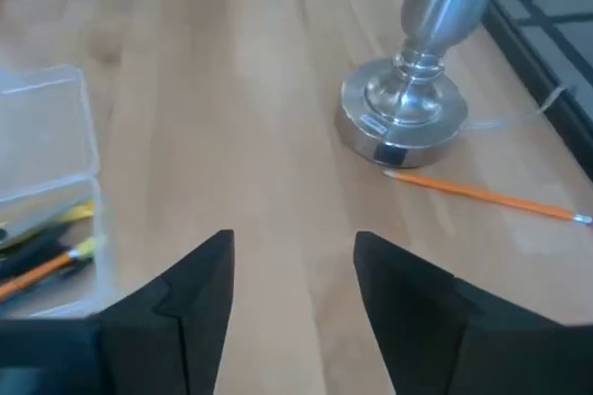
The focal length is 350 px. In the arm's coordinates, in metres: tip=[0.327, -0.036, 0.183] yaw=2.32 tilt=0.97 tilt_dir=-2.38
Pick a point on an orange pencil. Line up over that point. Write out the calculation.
Orange pencil: pixel (473, 192)
Spot straight below the gripper: (280, 366)
Offset right in the image ≈ 0.189 m
Offset up in the image ≈ 0.149 m
Image right, in the arm's axes = (cos(yaw), sin(yaw)) = (cos(2.32), sin(2.32)) = (-0.681, 0.732)
Image up, in the arm's axes = (-sin(yaw), cos(yaw)) = (-0.732, -0.681)
Move = offset right × image right + offset up × image up = 0.189 × (-0.681, 0.732) + 0.149 × (-0.732, -0.681) = (-0.238, 0.037) m
Goal = tip + move = (0.327, -0.036) + (-0.238, 0.037) = (0.089, 0.001) m
Distance to move = √((-0.238)² + 0.037²) = 0.241 m
Already lined up (within 0.02 m)? 0.241 ≥ 0.02, so no
